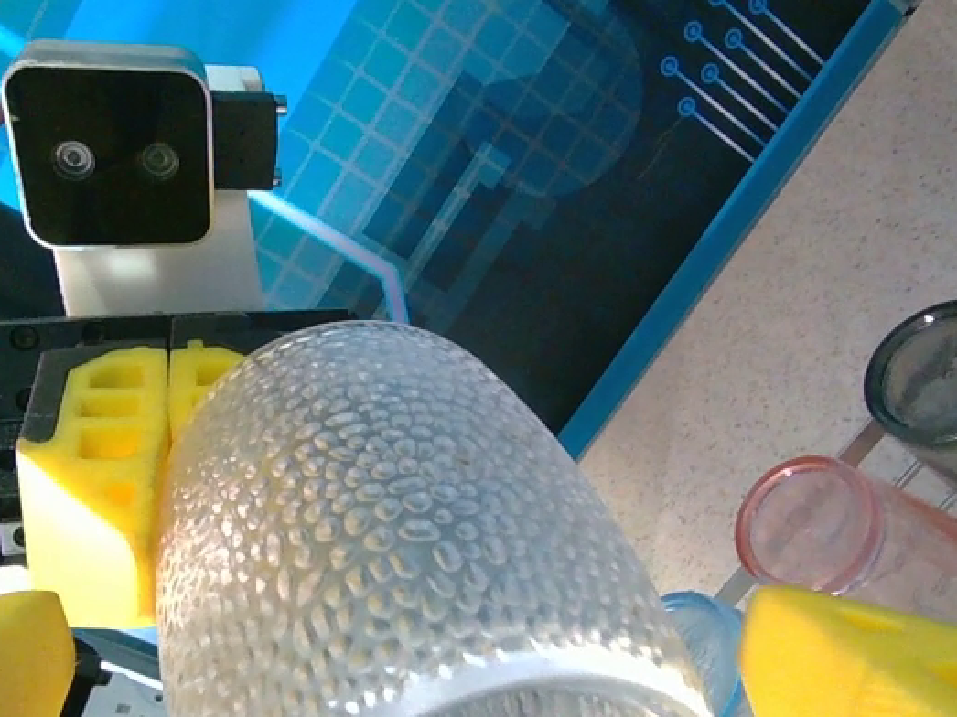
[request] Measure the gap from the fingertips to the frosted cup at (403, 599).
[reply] The fingertips are 2.8 cm from the frosted cup at (403, 599).
